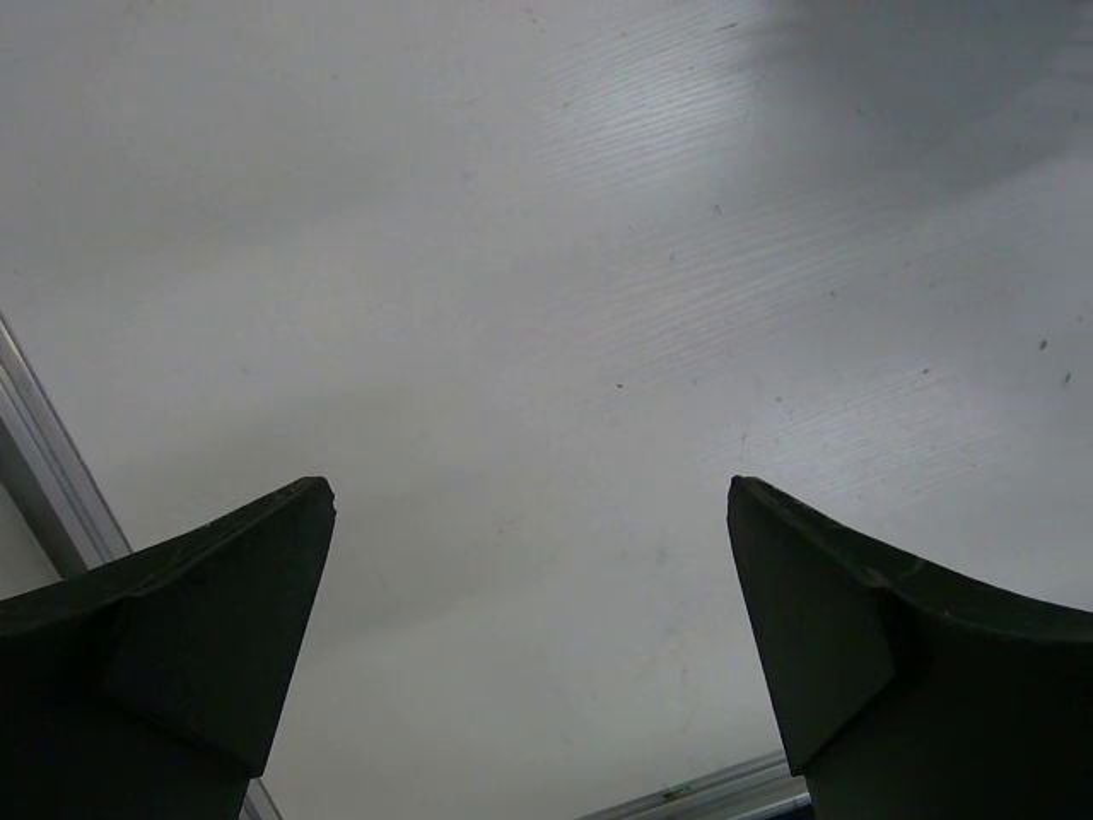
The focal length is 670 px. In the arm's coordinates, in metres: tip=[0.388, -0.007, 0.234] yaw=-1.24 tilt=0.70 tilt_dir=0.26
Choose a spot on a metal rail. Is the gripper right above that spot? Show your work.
Metal rail: at (46, 479)
Spot straight below the gripper: (519, 374)
Offset right in the picture ≈ -0.260 m
Offset up in the picture ≈ -0.053 m
Picture right, in the arm's axes = (cos(yaw), sin(yaw)) = (cos(-1.24), sin(-1.24)) = (0.325, -0.946)
Picture up, in the arm's axes = (-sin(yaw), cos(yaw)) = (0.946, 0.325)
Move = offset right · picture right + offset up · picture up = -0.260 · (0.325, -0.946) + (-0.053) · (0.946, 0.325) = (-0.135, 0.229) m
Goal = tip + move = (0.388, -0.007) + (-0.135, 0.229) = (0.253, 0.222) m
Distance to move = √((-0.135)² + 0.229²) = 0.266 m
Lined up (within 0.02 m)? 0.266 ≥ 0.02, so no
